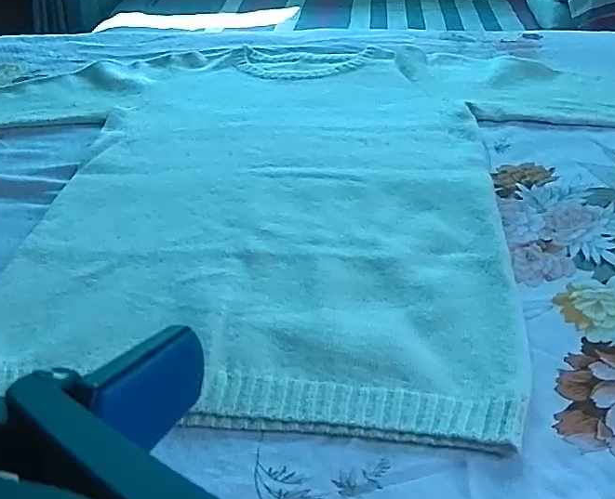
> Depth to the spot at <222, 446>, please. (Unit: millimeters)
It's about 369 mm away.
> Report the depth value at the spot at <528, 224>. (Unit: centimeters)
The camera is 52.2 cm from the spot at <528, 224>.
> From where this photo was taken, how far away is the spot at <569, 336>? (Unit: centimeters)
Maybe 41.6 cm.
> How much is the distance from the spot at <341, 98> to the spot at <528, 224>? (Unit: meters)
Around 0.289 m, point to point.
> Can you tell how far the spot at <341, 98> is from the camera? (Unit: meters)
The depth is 0.733 m.
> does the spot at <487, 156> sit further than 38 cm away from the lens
Yep.
